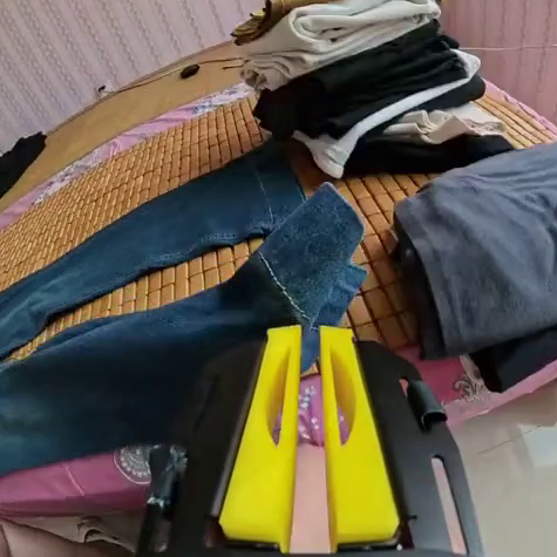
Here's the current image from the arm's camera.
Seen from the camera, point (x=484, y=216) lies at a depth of 250 mm.
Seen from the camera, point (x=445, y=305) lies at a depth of 237 mm.
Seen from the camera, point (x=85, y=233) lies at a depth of 637 mm.
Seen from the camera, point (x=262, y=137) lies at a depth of 617 mm.
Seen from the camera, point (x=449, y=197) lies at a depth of 282 mm.
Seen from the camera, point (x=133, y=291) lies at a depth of 455 mm.
